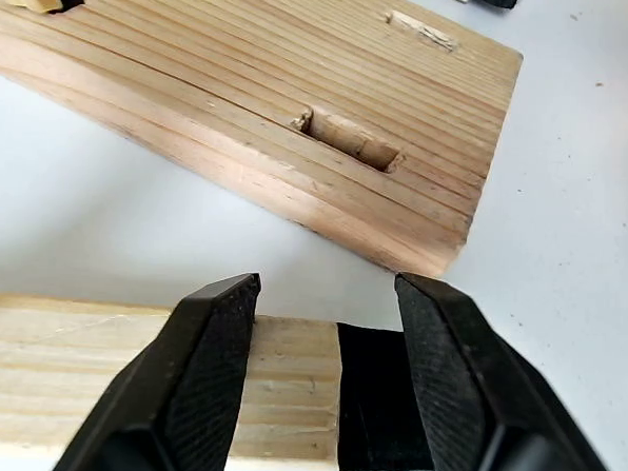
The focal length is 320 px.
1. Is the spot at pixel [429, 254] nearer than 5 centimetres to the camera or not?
No
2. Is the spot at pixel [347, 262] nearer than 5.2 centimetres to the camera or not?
No
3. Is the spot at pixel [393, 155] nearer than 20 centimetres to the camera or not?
Yes
